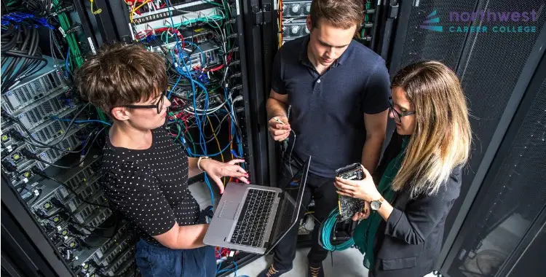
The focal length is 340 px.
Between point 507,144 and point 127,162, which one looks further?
point 507,144

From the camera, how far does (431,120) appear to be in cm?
116

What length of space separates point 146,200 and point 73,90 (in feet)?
2.20

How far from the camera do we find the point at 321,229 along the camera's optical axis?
71.0 inches

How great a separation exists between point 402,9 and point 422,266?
118 centimetres

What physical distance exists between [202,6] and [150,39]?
0.30 meters

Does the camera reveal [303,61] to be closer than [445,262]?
Yes

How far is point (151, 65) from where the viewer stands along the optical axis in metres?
1.11

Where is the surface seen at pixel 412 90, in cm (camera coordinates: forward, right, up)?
(116, 47, 16)

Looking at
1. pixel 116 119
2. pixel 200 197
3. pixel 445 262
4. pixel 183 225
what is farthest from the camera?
pixel 200 197

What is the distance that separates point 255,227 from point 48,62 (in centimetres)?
113

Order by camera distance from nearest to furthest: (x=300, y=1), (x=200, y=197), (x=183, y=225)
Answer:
(x=183, y=225) → (x=300, y=1) → (x=200, y=197)

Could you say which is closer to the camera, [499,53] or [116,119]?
[116,119]

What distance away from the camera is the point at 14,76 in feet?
4.02

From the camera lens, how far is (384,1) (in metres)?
1.65

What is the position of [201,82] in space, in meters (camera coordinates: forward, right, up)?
(1.80, -0.38, 0.29)

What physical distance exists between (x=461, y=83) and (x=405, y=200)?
748 millimetres

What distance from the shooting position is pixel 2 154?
1.26 m

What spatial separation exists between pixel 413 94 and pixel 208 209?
133cm

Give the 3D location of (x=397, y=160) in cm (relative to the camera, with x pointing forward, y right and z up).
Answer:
(136, 50, -9)

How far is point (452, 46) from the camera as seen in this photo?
1.60 meters

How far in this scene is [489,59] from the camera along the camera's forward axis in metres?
1.49

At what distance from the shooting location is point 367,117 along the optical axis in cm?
151
